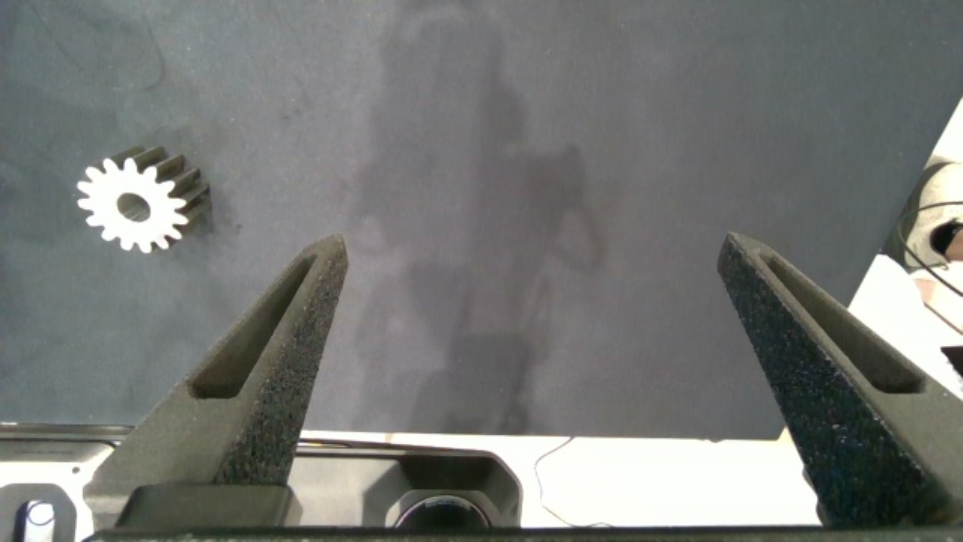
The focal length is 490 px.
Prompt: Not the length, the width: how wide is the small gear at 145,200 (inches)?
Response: 2

